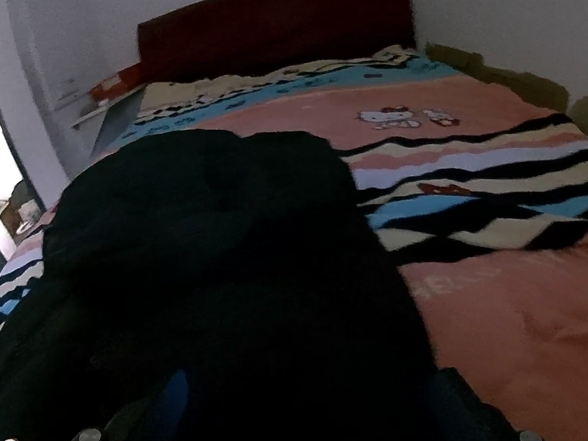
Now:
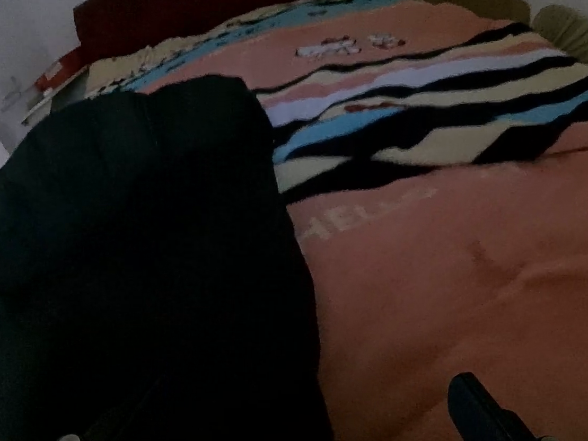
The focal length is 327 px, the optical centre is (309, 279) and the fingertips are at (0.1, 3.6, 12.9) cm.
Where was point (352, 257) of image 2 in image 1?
[446, 314]
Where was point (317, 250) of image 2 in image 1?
[423, 306]
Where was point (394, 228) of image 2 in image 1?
[474, 295]
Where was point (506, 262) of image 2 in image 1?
[547, 325]
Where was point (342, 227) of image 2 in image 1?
[438, 291]
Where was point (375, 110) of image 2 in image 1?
[447, 194]
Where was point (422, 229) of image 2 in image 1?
[493, 298]
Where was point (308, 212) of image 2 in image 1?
[411, 276]
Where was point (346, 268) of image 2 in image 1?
[441, 322]
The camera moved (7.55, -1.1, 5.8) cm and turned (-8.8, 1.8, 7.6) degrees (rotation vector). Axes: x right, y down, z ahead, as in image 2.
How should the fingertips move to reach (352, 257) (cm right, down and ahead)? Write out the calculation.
Same point in image 1: (446, 314)
Lens distortion: too large to triangulate
Depth by eye ≈ 17.8 cm
Right of the camera = (x - centre x) · depth / focal length = (352 - 309) · 17.8 / 327 = 2.3 cm
Down from the camera = (y - centre y) · depth / focal length = (257 - 279) · 17.8 / 327 = -1.2 cm
From the fingertips = (right, down, depth) - fingertips = (2.3, -1.2, 17.8) - (0.1, 3.6, 12.9) = (2.2, -4.8, 4.9) cm
Between the fingers? no
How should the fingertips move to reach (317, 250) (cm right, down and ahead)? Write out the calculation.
Same point in image 1: (423, 306)
Lens distortion: too large to triangulate
Depth by eye ≈ 18.5 cm
Right of the camera = (x - centre x) · depth / focal length = (317 - 309) · 18.5 / 327 = 0.5 cm
Down from the camera = (y - centre y) · depth / focal length = (250 - 279) · 18.5 / 327 = -1.6 cm
From the fingertips = (right, down, depth) - fingertips = (0.5, -1.6, 18.5) - (0.1, 3.6, 12.9) = (0.4, -5.2, 5.6) cm
Between the fingers? no
